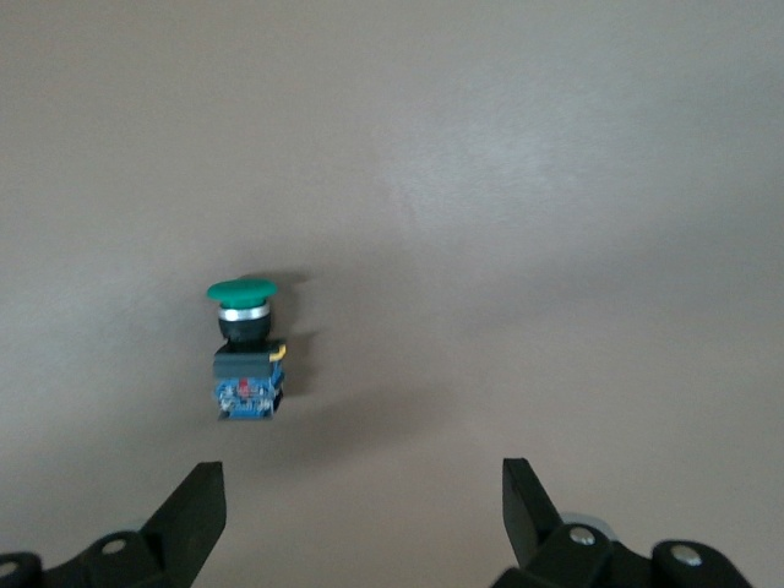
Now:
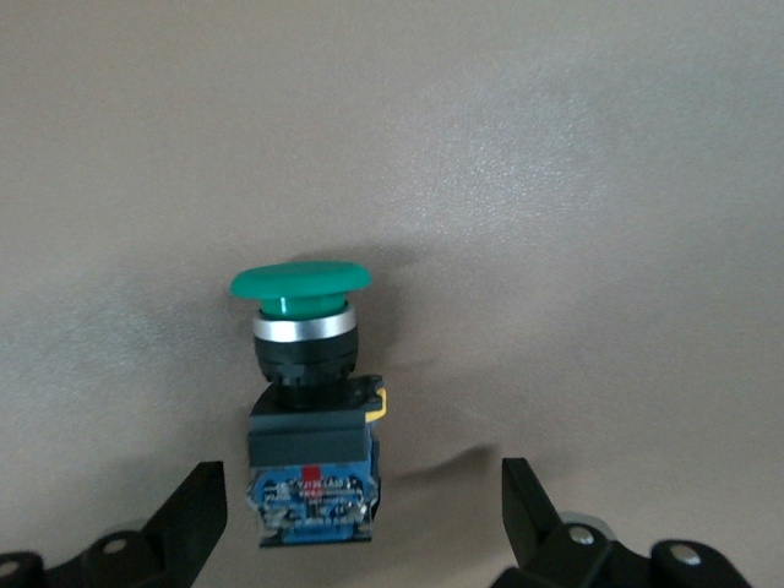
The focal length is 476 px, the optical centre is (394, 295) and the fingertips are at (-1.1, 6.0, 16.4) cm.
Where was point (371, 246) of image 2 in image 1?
[280, 271]
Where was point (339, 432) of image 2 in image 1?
[257, 363]
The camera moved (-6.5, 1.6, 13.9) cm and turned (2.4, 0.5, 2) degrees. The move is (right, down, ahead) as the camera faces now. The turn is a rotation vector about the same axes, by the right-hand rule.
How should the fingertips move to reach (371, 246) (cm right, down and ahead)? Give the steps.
In image 1: (280, 271)
Lens distortion: small
With the camera's turn undone = (280, 271) rotated by (-2.4, -0.5, -2) degrees = (275, 295)
Shift in x = 275 − 371 = -96 px
Pixels from centre = 275 − 394 = -119 px
Depth = (focal length × move right − pixels from centre × move ahead) ÷ shift = (476 × (-6.5) − (-119) × 13.9) ÷ (-96) = (-3094 − (-1654.1)) ÷ (-96) = -1439.9 ÷ (-96) = 15.0 cm
Right of the camera = (x − centre x) × depth ÷ focal length = (371 − 394) × 15.0 ÷ 476 = -0.7 cm
Down from the camera = (y − centre y) × depth ÷ focal length = (246 − 295) × 15.0 ÷ 476 = -1.5 cm
Offset = (right, down, depth) − fingertips = (-0.7, -1.5, 15.0) − (-1.1, 6.0, 16.4) = (0.4, -7.5, -1.4) cm
If I closed now, would that point be between the fingertips? no
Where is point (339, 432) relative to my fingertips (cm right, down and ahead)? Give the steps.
In image 1: (257, 363)
Lens distortion: small
With the camera's turn undone = (257, 363) rotated by (-2.4, -0.5, -2) degrees = (254, 389)
Shift in x = 254 − 339 = -85 px
Pixels from centre = 254 − 394 = -140 px
Depth = (focal length × move right − pixels from centre × move ahead) ÷ shift = (476 × (-6.5) − (-140) × 13.9) ÷ (-85) = (-3094 − (-1946)) ÷ (-85) = -1148 ÷ (-85) = 13.5 cm
Right of the camera = (x − centre x) × depth ÷ focal length = (339 − 394) × 13.5 ÷ 476 = -1.6 cm
Down from the camera = (y − centre y) × depth ÷ focal length = (432 − 295) × 13.5 ÷ 476 = 3.9 cm
Offset = (right, down, depth) − fingertips = (-1.6, 3.9, 13.5) − (-1.1, 6.0, 16.4) = (-0.5, -2.1, -2.9) cm
If I closed now, would that point be between the fingertips? no
